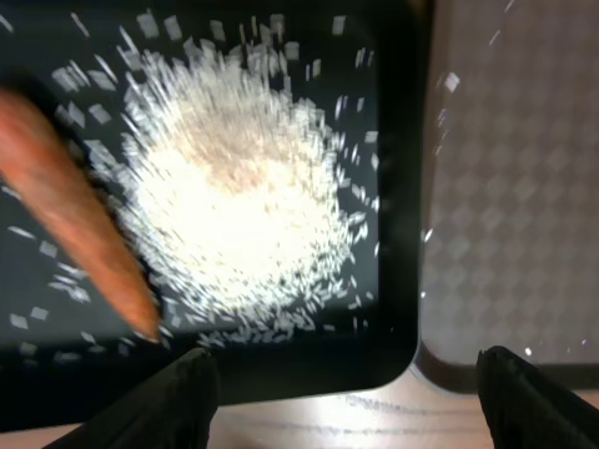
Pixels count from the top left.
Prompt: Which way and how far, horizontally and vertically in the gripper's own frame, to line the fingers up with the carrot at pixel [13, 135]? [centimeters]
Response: The alignment correction needed for the carrot at pixel [13, 135] in the gripper's frame is 13.2 centimeters to the left and 3.4 centimeters up.

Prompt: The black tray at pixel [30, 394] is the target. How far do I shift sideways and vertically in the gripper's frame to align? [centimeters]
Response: Shift 15.4 centimeters to the left and 9.0 centimeters down.

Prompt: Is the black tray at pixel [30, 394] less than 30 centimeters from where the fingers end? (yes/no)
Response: Yes

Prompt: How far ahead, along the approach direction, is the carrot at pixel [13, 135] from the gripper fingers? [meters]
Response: About 0.089 meters.

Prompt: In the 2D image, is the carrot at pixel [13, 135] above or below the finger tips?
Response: The carrot at pixel [13, 135] appears above the finger tips in the 2D image.

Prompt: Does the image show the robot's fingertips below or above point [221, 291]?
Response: In the image, the robot's fingertips are below point [221, 291].

